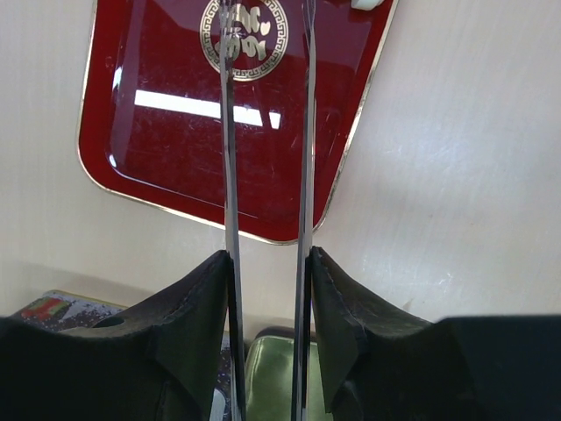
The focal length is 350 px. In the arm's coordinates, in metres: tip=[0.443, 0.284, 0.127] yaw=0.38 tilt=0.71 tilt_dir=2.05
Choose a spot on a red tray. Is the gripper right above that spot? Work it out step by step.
Red tray: pixel (151, 140)
Going straight down, the gripper lands at: (285, 219)
Gap right in the image ≈ -0.093 m
Gap up in the image ≈ 0.054 m
Image right, in the arm's axes = (cos(yaw), sin(yaw)) = (cos(0.38), sin(0.38)) = (0.929, 0.371)
Image up, in the arm's axes = (-sin(yaw), cos(yaw)) = (-0.371, 0.929)
Move = gap right × image right + gap up × image up = -0.093 × (0.929, 0.371) + 0.054 × (-0.371, 0.929) = (-0.106, 0.016) m
Goal = tip + move = (0.443, 0.284) + (-0.106, 0.016) = (0.337, 0.300) m
Distance to move = √((-0.106)² + 0.016²) = 0.107 m
Lined up (within 0.02 m)? 0.107 ≥ 0.02, so no
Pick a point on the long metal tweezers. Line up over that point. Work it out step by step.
Long metal tweezers: pixel (226, 135)
Going straight down, the gripper lands at: (285, 219)
Gap right in the image ≈ -0.039 m
Gap up in the image ≈ 0.056 m
Image right, in the arm's axes = (cos(yaw), sin(yaw)) = (cos(0.38), sin(0.38)) = (0.929, 0.371)
Image up, in the arm's axes = (-sin(yaw), cos(yaw)) = (-0.371, 0.929)
Move = gap right × image right + gap up × image up = -0.039 × (0.929, 0.371) + 0.056 × (-0.371, 0.929) = (-0.057, 0.038) m
Goal = tip + move = (0.443, 0.284) + (-0.057, 0.038) = (0.386, 0.322) m
Distance to move = √((-0.057)² + 0.038²) = 0.069 m
Lined up to begin with (within 0.02 m)? 0.069 ≥ 0.02, so no
